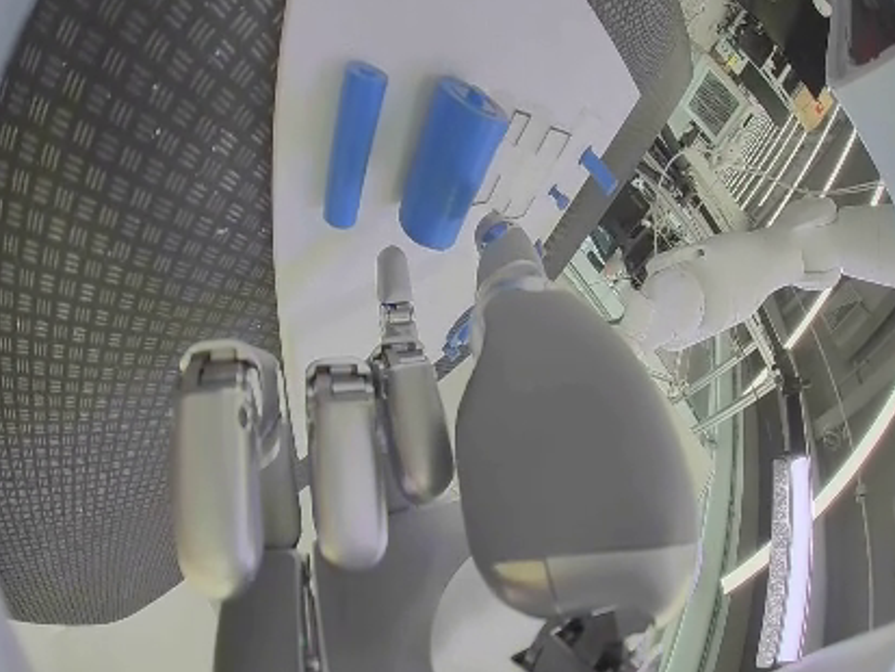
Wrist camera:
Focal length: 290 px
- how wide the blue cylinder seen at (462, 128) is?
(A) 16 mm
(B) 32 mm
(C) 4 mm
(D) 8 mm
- B
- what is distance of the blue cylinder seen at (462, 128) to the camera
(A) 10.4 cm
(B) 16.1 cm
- A
